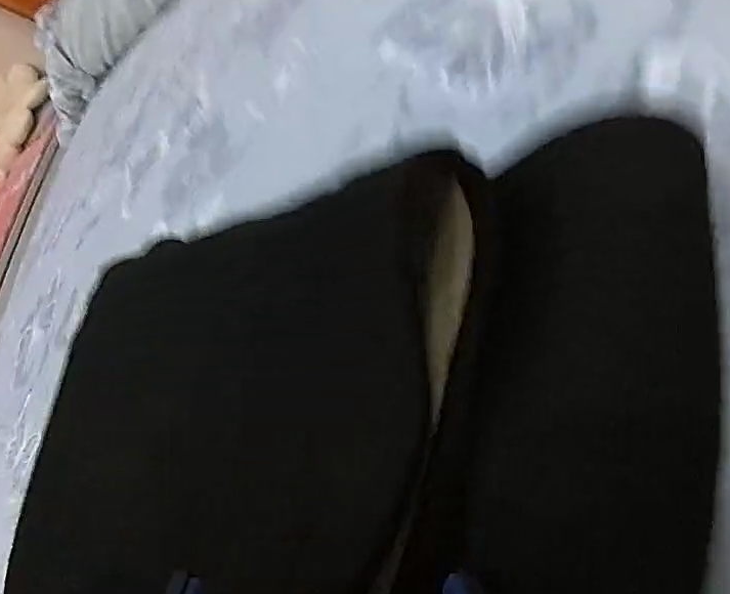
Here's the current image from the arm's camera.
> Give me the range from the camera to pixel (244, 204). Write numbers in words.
Thirty-five centimetres.
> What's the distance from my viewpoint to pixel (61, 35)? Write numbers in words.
One hundred nine centimetres.
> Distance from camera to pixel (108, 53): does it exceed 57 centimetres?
Yes.
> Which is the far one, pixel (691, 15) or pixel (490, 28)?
Pixel (490, 28).
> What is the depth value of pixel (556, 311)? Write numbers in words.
Fifteen centimetres.
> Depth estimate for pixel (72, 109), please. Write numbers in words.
One hundred eighteen centimetres.
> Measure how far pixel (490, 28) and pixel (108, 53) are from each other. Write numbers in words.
One hundred four centimetres.
